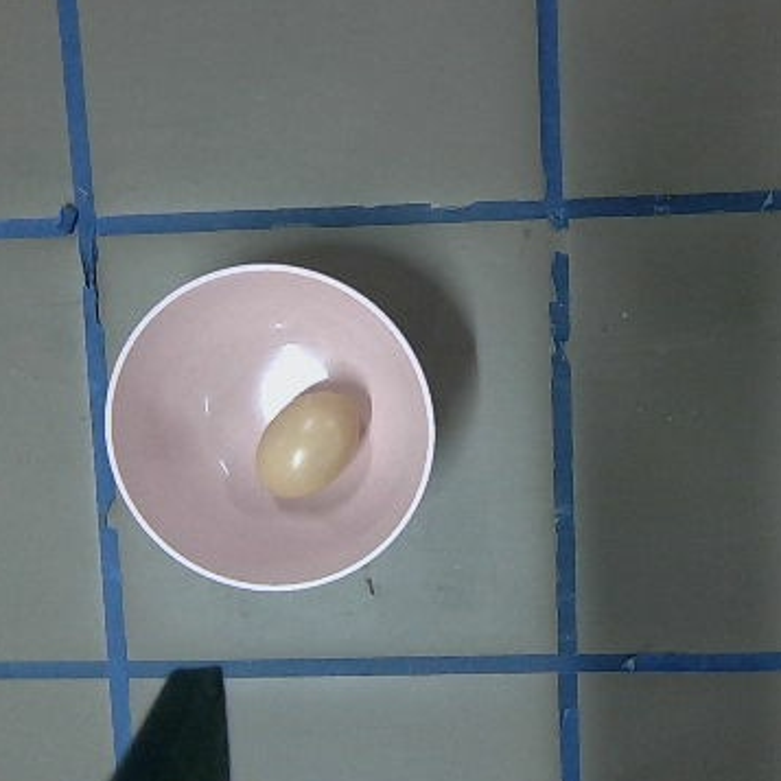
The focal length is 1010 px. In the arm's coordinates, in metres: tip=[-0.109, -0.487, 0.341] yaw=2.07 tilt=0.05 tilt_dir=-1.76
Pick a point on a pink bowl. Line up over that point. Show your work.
Pink bowl: at (248, 335)
Going straight down, the gripper lands at: (505, 381)
Error right in the image ~ -0.126 m
Error up in the image ~ 0.028 m
Image right, in the arm's axes = (cos(yaw), sin(yaw)) = (cos(2.07), sin(2.07)) = (-0.479, 0.878)
Image up, in the arm's axes = (-sin(yaw), cos(yaw)) = (-0.878, -0.479)
Move = error right * image right + error up * image up = -0.126 * (-0.479, 0.878) + 0.028 * (-0.878, -0.479) = (0.036, -0.124) m
New position = tip + move = (-0.109, -0.487) + (0.036, -0.124) = (-0.073, -0.611) m
Distance to move = sqrt(0.036**2 + (-0.124)**2) = 0.129 m
Already lined up (within 0.02 m)? 0.129 >= 0.02, so no
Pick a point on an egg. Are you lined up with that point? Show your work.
Egg: at (309, 443)
Going straight down, the gripper lands at: (505, 381)
Error right in the image ~ -0.095 m
Error up in the image ~ -0.023 m
Image right, in the arm's axes = (cos(yaw), sin(yaw)) = (cos(2.07), sin(2.07)) = (-0.479, 0.878)
Image up, in the arm's axes = (-sin(yaw), cos(yaw)) = (-0.878, -0.479)
Move = error right * image right + error up * image up = -0.095 * (-0.479, 0.878) + (-0.023) * (-0.878, -0.479) = (0.066, -0.072) m
New position = tip + move = (-0.109, -0.487) + (0.066, -0.072) = (-0.043, -0.559) m
Distance to move = sqrt(0.066**2 + (-0.072)**2) = 0.098 m
Lined up (within 0.02 m)? 0.098 >= 0.02, so no
